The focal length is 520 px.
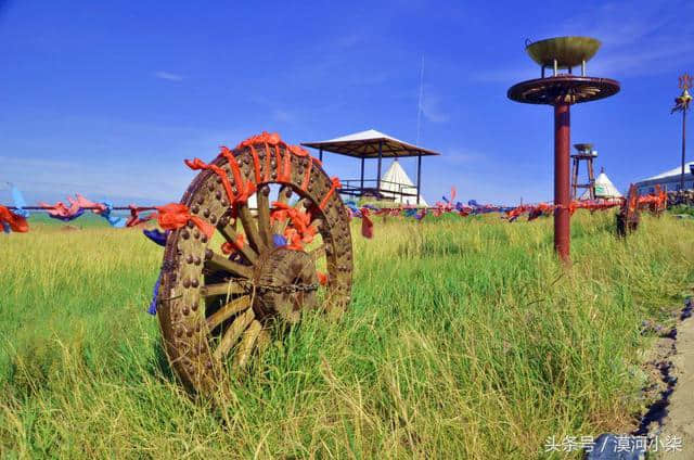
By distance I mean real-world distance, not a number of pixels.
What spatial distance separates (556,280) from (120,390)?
10.4 ft

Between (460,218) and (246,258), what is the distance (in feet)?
38.8

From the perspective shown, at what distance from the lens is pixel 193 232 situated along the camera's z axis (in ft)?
8.02

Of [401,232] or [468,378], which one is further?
[401,232]

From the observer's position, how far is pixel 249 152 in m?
2.84

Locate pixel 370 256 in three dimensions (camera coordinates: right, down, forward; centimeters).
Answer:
(33, 37, 727)

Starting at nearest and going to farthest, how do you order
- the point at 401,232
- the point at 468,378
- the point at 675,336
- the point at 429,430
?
the point at 429,430 → the point at 468,378 → the point at 675,336 → the point at 401,232

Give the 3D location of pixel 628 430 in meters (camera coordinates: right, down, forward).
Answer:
(1.48, 1.05, 2.72)

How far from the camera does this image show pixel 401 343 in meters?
3.09

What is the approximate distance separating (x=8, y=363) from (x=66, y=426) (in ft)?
4.59

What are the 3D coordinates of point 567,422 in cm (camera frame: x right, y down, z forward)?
(106, 93, 249)

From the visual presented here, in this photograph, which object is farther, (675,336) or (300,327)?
(675,336)

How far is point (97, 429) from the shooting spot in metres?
2.45

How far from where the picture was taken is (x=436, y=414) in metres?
2.32

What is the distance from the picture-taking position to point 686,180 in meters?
38.3

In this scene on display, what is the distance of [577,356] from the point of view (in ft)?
9.64

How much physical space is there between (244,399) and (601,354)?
202cm

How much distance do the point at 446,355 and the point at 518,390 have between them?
53cm

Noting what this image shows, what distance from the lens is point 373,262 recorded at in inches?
271

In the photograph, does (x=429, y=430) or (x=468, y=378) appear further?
(x=468, y=378)

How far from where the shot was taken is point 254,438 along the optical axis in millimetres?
2312

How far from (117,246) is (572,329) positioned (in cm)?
834

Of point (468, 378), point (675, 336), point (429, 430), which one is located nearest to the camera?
point (429, 430)
